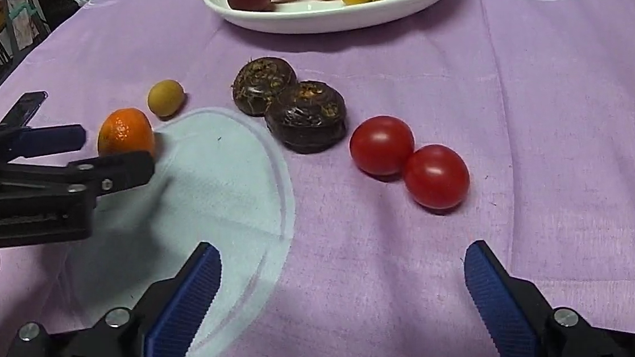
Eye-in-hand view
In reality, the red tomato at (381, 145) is 28 millimeters wide.
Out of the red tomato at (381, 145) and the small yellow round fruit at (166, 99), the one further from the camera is the small yellow round fruit.
